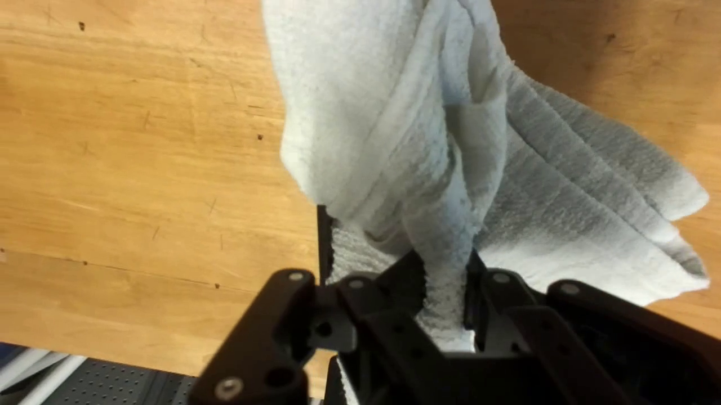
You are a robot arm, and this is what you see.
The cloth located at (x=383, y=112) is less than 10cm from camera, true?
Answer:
No
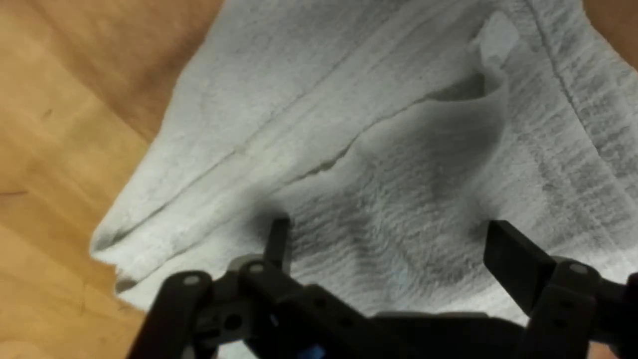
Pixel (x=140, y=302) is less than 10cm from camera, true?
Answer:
No
